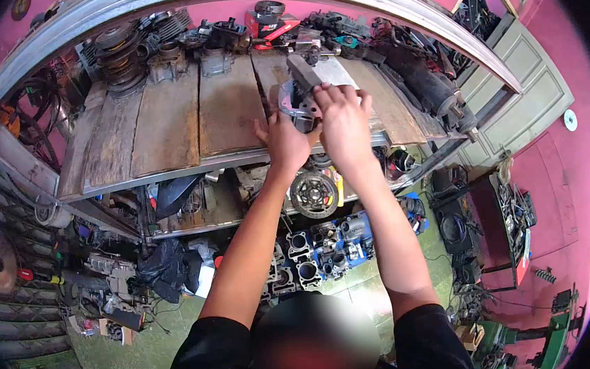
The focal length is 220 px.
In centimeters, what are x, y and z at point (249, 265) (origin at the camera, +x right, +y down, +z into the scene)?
(-7.2, 13.0, 32.2)

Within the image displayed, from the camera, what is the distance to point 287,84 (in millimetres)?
440

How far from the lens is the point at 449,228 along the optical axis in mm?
1628

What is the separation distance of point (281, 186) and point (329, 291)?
4.204 ft

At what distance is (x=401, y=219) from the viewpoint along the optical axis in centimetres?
29.7

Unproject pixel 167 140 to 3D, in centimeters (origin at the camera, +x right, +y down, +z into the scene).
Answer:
(-29.7, -10.5, 43.5)

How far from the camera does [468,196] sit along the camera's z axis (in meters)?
1.51

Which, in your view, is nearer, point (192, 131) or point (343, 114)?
point (343, 114)

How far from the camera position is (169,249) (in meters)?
1.02

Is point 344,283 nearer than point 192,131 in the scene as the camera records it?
No

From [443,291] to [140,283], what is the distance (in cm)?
242.3

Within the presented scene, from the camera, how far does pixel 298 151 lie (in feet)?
1.37

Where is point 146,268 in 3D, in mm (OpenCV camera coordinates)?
(-816, 460, 915)

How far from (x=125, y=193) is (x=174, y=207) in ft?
1.53

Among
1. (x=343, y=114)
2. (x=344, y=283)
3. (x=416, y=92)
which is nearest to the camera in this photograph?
(x=343, y=114)

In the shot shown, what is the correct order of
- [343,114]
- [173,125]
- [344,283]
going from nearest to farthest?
1. [343,114]
2. [173,125]
3. [344,283]

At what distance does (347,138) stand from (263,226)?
0.640ft

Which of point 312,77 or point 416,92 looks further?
point 416,92

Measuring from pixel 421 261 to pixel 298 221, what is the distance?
111.0cm

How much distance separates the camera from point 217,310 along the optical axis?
269mm

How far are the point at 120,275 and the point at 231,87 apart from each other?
3.801 ft

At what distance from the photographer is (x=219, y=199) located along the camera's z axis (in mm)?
955

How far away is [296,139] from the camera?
1.378 ft
